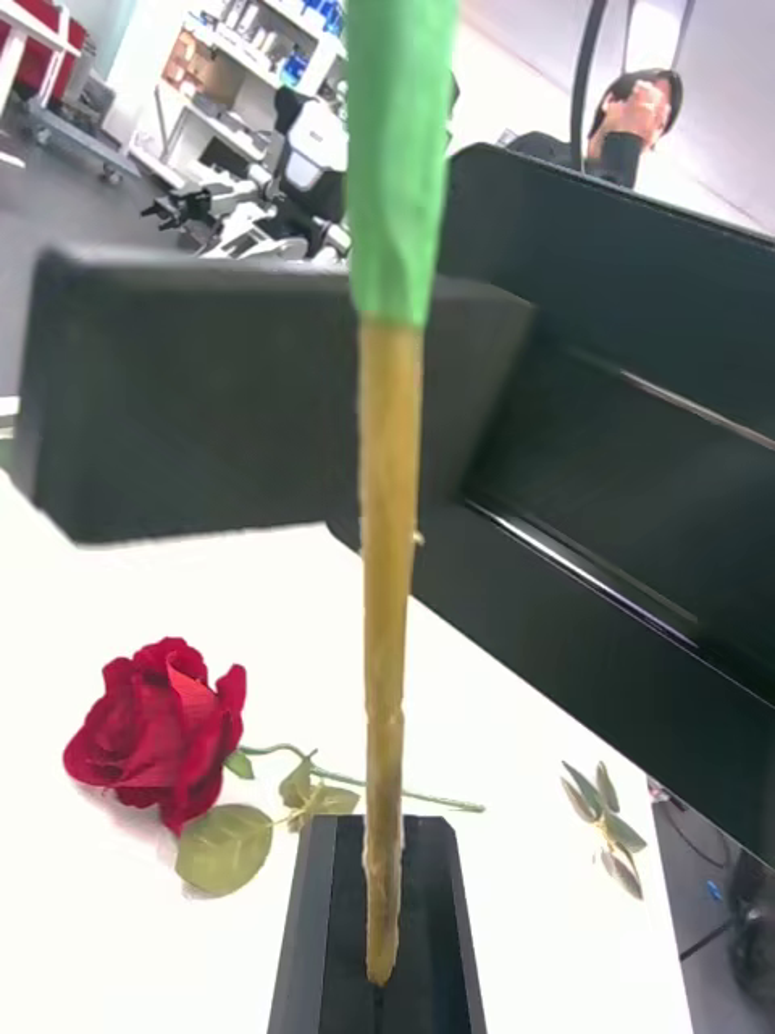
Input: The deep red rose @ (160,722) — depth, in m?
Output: 0.302 metres
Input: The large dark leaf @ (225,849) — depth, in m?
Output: 0.329 metres
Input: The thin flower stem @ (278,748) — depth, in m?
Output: 0.417 metres
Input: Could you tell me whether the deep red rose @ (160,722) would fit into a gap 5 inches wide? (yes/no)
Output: yes
